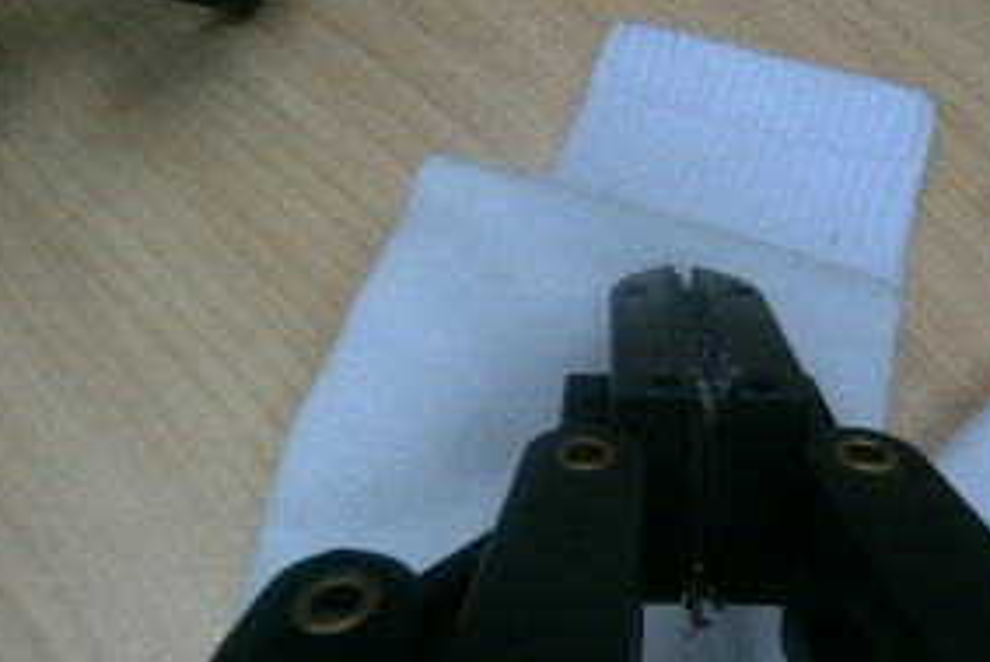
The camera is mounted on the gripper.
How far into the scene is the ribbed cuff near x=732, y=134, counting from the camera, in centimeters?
16.4 centimeters

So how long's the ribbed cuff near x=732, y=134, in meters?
0.072 meters

